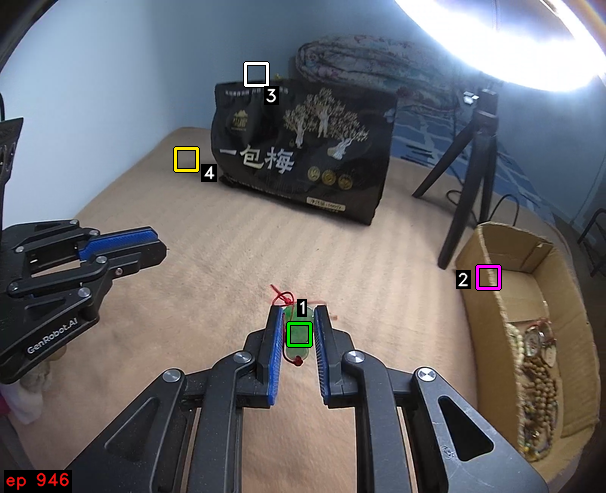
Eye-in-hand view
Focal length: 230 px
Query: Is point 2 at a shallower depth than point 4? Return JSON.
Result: {"value": true}
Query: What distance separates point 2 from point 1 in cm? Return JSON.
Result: {"value_cm": 15.8}
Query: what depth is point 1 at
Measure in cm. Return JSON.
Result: {"value_cm": 11.8}
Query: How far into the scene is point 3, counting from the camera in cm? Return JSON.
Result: {"value_cm": 64.5}
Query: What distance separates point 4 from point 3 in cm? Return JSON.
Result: {"value_cm": 52.0}
